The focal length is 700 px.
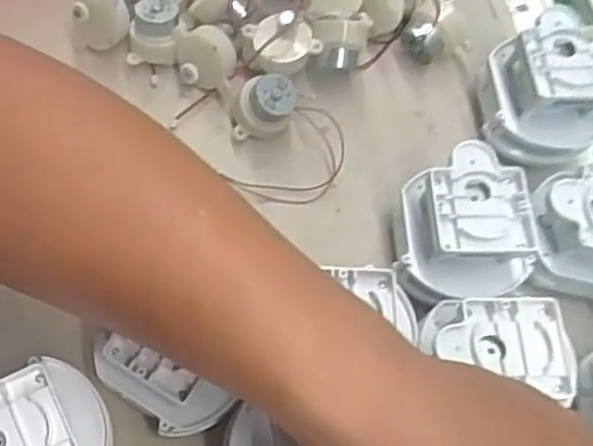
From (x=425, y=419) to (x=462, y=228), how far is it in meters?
0.136

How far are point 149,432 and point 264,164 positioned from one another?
0.157m

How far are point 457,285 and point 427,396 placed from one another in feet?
0.447

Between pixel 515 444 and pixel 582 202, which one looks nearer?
pixel 515 444

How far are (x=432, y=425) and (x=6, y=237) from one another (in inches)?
6.01

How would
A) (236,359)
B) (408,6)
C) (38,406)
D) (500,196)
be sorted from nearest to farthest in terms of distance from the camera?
(236,359), (38,406), (500,196), (408,6)

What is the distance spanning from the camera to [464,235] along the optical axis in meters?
0.334

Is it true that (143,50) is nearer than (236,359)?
No

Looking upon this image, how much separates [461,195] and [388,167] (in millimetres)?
70

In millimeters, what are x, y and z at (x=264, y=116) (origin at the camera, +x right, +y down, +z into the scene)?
(-18, -56, 377)

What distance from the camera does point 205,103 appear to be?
39.7 cm

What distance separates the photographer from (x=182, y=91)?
39.9cm

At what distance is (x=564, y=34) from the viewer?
38.9cm

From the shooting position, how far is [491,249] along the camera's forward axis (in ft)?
1.093

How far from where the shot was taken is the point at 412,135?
0.416 metres

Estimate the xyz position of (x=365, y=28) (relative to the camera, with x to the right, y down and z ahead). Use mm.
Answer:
(36, -105, 399)

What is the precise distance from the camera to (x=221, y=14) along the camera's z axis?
0.400 metres

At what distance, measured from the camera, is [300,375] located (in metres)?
0.205

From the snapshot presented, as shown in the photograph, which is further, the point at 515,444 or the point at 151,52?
the point at 151,52

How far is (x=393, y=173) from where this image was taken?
405 millimetres

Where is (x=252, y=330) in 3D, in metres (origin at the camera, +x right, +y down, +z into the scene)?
(-0.013, 0.032, 0.207)

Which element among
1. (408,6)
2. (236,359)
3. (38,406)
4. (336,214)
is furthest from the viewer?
(408,6)
